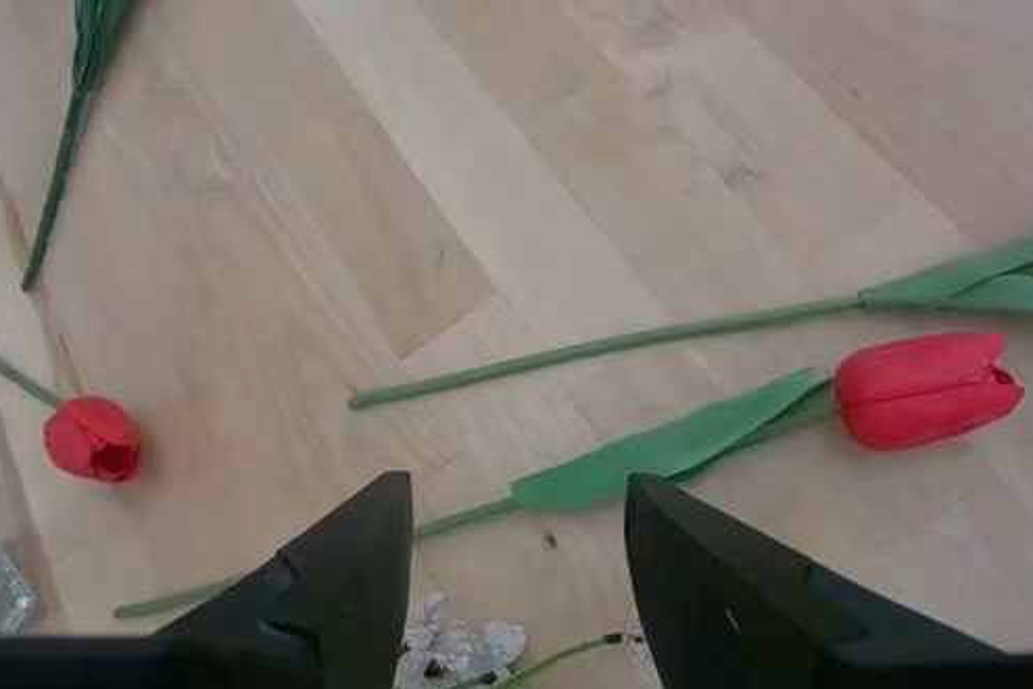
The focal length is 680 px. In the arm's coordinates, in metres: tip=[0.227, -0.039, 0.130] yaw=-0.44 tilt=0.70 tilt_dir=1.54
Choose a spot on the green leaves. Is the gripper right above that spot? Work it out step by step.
Green leaves: at (666, 445)
Spot straight below the gripper: (616, 535)
Gap right in the picture ~ 0.020 m
Gap up in the picture ~ 0.030 m
Picture right, in the arm's axes = (cos(yaw), sin(yaw)) = (cos(-0.44), sin(-0.44)) = (0.905, -0.426)
Picture up, in the arm's axes = (-sin(yaw), cos(yaw)) = (0.426, 0.905)
Move = gap right * picture right + gap up * picture up = 0.020 * (0.905, -0.426) + 0.030 * (0.426, 0.905) = (0.031, 0.019) m
Goal = tip + move = (0.227, -0.039) + (0.031, 0.019) = (0.258, -0.020) m
Length of the move = sqrt(0.031**2 + 0.019**2) = 0.036 m
Lined up (within 0.02 m)? 0.036 >= 0.02, so no
